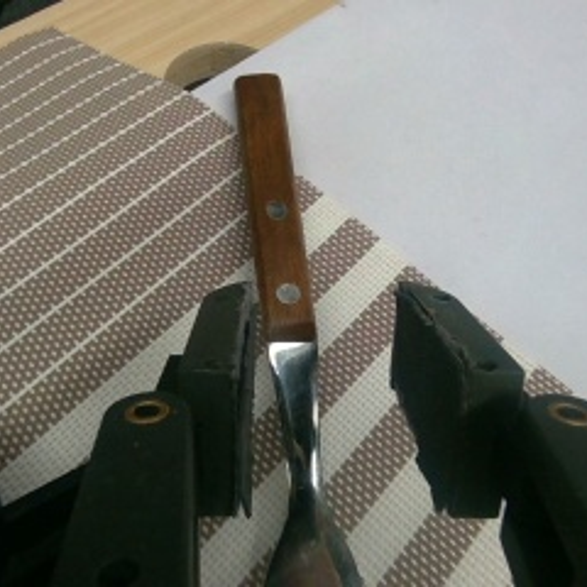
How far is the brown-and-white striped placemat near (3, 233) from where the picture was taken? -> Approx. 15 centimetres.
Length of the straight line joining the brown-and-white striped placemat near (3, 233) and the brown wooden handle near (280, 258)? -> Approx. 8 centimetres.
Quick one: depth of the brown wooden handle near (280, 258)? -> Approx. 14 centimetres.
